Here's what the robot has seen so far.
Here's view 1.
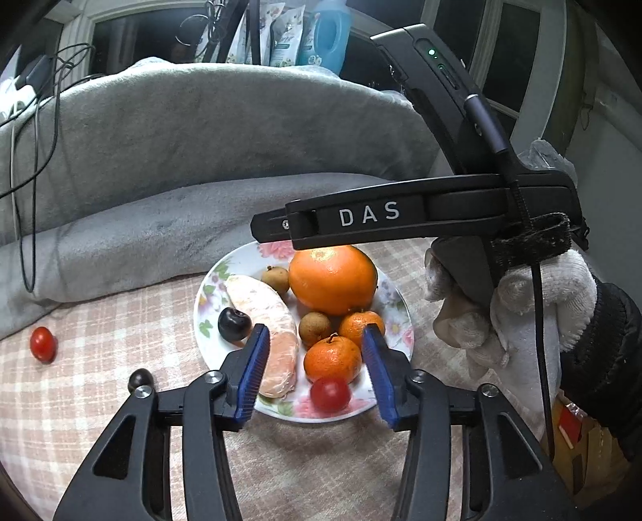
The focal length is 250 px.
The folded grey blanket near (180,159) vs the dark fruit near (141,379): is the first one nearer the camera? nope
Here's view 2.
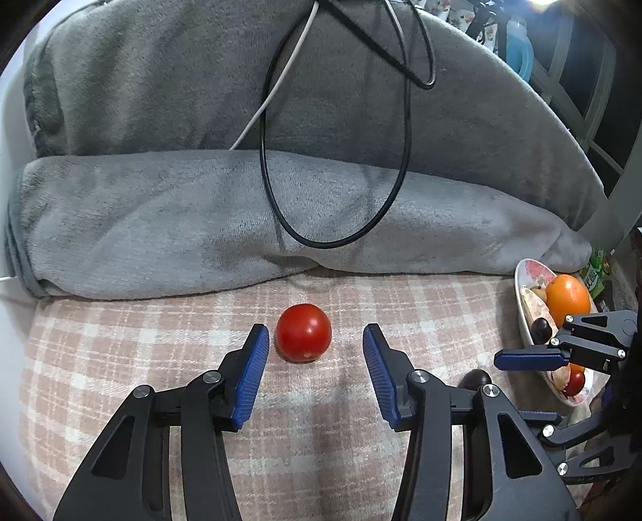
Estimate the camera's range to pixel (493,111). 13.8 centimetres
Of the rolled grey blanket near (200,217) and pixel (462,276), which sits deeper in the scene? pixel (462,276)
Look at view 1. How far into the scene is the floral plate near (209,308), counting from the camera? 17.7 centimetres
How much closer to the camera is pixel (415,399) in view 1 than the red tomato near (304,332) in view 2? 5.5 centimetres
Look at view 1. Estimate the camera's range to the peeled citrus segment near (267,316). 18.3 centimetres
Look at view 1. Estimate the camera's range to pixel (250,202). 24.6 centimetres
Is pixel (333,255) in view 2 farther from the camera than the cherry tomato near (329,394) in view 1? yep
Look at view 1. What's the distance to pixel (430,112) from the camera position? 7.8 centimetres
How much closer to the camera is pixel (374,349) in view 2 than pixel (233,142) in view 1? 12.0 centimetres
